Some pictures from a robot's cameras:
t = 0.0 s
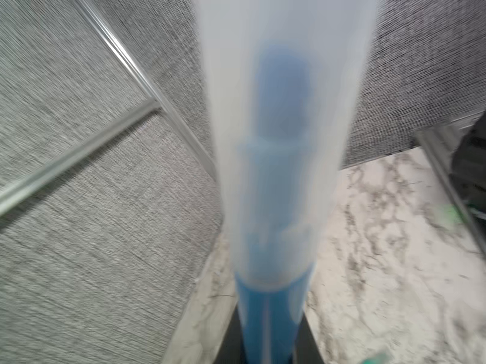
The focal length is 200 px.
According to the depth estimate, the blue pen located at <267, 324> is 2.1 inches from the camera.
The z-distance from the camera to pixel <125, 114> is 27.9 inches.
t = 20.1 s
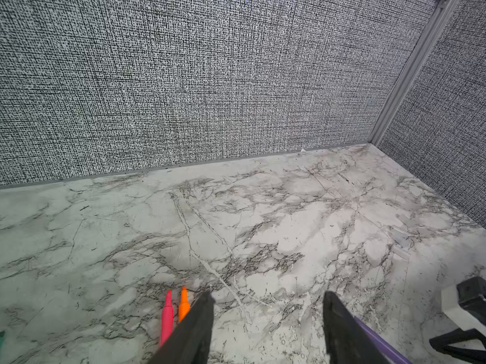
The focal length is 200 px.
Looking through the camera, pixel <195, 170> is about 21.1 inches away.
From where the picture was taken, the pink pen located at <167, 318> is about 11.3 inches away.
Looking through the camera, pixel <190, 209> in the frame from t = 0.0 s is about 32.1 inches away.
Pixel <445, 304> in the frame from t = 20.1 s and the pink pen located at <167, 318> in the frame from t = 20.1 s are 13.4 inches apart.
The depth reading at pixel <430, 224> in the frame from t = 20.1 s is 19.1 inches.
